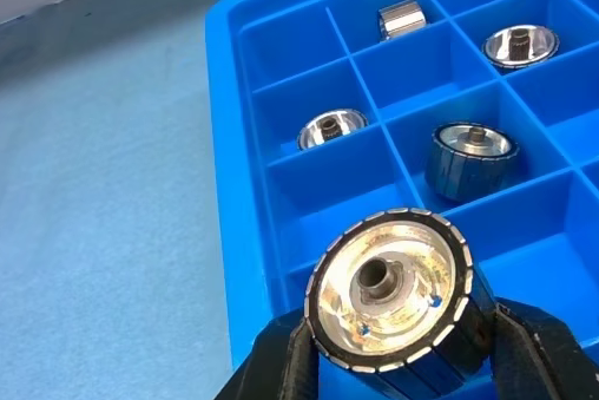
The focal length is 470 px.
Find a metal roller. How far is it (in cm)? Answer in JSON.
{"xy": [399, 308], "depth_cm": 9.4}
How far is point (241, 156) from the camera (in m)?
0.167
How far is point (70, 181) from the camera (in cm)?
26.8
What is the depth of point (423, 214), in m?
0.102
